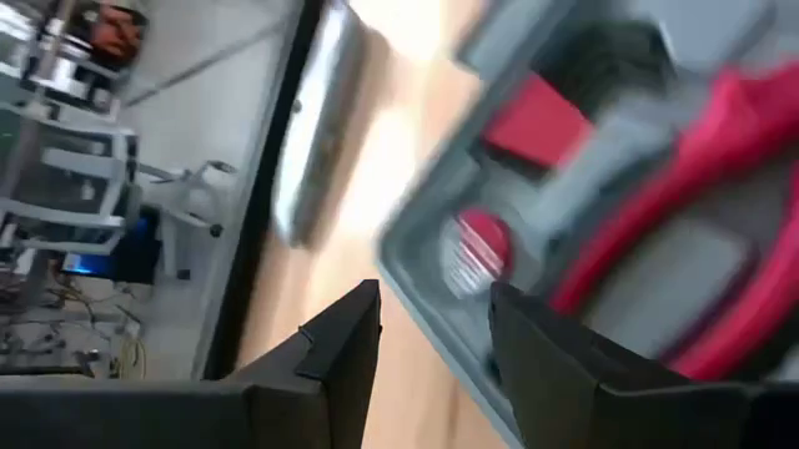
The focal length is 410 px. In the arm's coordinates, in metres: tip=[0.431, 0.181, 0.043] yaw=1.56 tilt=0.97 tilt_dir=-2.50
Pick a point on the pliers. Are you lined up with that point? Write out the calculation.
Pliers: pixel (744, 131)
Spot straight below the gripper: (498, 312)
Offset right in the image ≈ 0.073 m
Offset up in the image ≈ 0.034 m
Image right, in the arm's axes = (cos(yaw), sin(yaw)) = (cos(1.56), sin(1.56)) = (0.011, 1.000)
Image up, in the arm's axes = (-sin(yaw), cos(yaw)) = (-1.000, 0.011)
Move = offset right * image right + offset up * image up = 0.073 * (0.011, 1.000) + 0.034 * (-1.000, 0.011) = (-0.033, 0.073) m
New position = tip + move = (0.431, 0.181) + (-0.033, 0.073) = (0.398, 0.254) m
Length of the move = sqrt((-0.033)^2 + 0.073^2) = 0.080 m
Lined up (within 0.02 m)? 0.080 >= 0.02, so no
